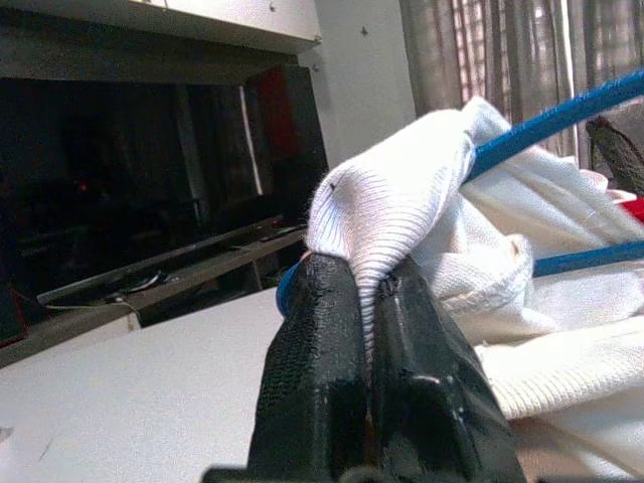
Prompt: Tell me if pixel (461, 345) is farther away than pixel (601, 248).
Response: No.

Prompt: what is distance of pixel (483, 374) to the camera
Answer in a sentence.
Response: The camera is 6.3 cm from pixel (483, 374).

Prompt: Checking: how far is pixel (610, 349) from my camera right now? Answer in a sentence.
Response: Pixel (610, 349) sits about 8.5 cm away.

